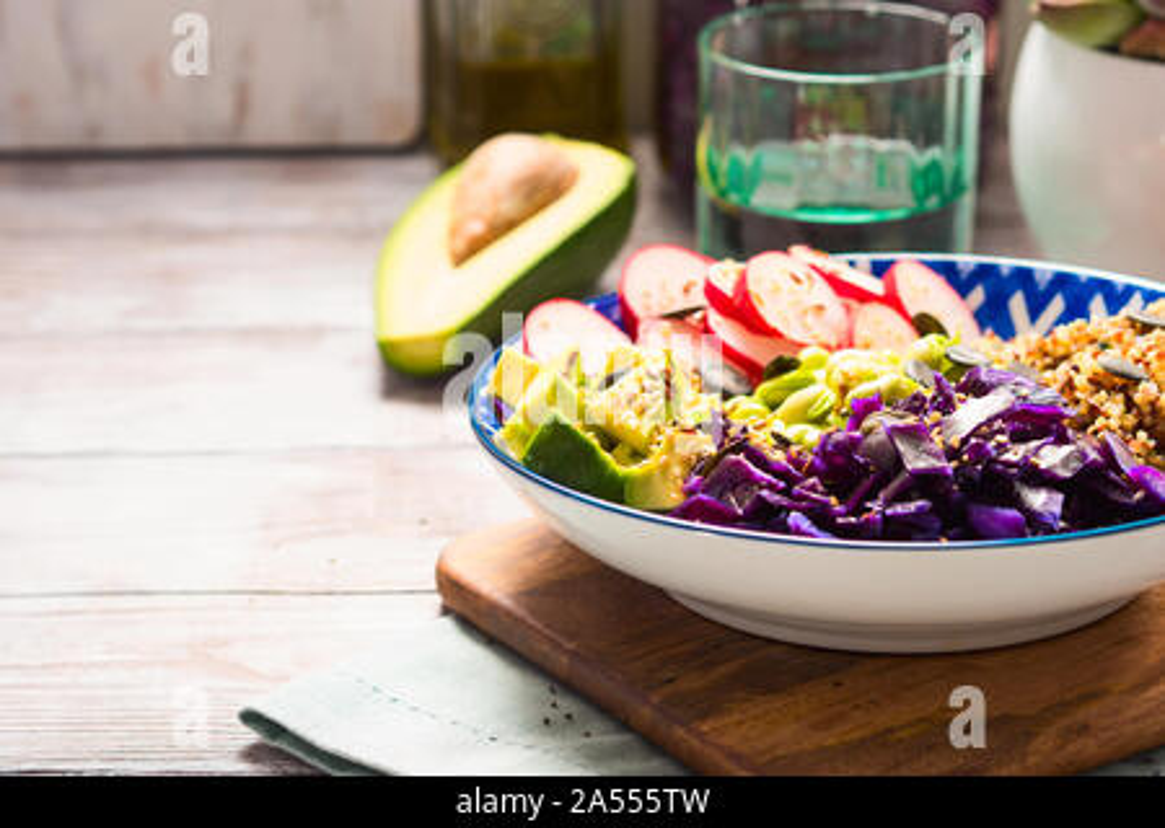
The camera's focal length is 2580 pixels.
is the halved avocado further away than 10 inches from cam
yes

So how far is the sliced radish at pixel [793, 301] from the halved avocado at pixel [500, 265]? Give it in inches.
6.4

checking depth order, the sliced radish at pixel [793, 301] or point [915, 29] nearer the camera?
sliced radish at pixel [793, 301]

Can you measure point [809, 498] to point [3, 288]? Give it in inches.
15.7

Depth check: which is nearer the camera, point [809, 498] or point [1137, 249]?
point [809, 498]

What depth would a depth sensor at the camera report for point [3, 288]? Give it in inches.
36.2

If I drew a straight line from point [915, 29] to point [1137, 249], how long would it be? Give it in inches.
4.7

